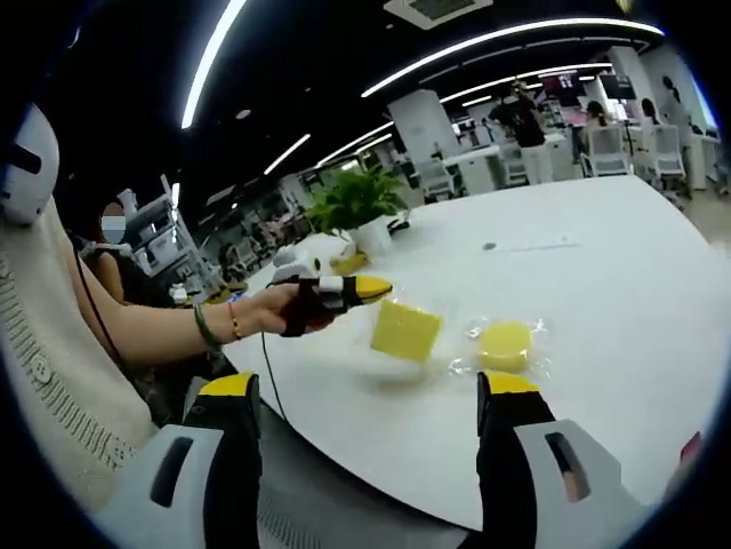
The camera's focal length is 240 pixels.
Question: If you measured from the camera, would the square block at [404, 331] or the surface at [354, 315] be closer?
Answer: Going with the square block at [404, 331].

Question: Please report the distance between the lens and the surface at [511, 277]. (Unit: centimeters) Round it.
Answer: 44 cm or so.

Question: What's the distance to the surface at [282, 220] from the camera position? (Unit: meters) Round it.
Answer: About 5.42 m.

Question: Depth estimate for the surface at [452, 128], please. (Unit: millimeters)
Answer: The camera is 4601 mm from the surface at [452, 128].

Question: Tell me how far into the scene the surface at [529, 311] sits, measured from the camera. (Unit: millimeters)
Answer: Around 341 mm.

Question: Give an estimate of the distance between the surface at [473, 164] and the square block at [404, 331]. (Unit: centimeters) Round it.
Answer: 310 cm or so.

